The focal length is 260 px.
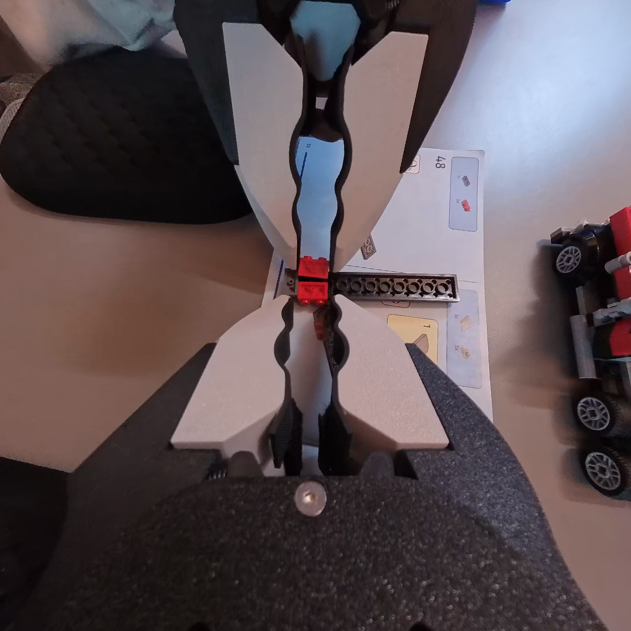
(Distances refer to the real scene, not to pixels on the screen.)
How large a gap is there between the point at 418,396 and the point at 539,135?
22.4 centimetres

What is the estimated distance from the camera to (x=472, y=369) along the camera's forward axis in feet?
0.461

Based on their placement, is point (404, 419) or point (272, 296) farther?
point (272, 296)

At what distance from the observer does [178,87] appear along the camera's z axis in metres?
0.180

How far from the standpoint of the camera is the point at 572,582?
0.144 ft

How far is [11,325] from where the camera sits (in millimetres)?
155

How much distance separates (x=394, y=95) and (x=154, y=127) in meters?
0.156

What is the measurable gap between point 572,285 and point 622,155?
0.116 metres

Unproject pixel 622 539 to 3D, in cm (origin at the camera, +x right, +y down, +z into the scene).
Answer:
(13.7, 10.0, 11.8)

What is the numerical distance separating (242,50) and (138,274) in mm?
129

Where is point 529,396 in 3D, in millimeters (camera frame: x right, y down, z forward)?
(111, 42, 137)

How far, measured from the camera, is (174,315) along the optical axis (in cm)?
15.5

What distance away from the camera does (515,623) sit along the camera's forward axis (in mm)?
37

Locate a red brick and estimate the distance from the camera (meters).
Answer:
(312, 289), 0.144 meters

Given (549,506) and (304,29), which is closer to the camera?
(304,29)

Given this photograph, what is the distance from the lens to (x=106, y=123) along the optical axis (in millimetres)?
171

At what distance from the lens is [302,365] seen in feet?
0.472

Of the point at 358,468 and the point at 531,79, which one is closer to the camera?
the point at 358,468
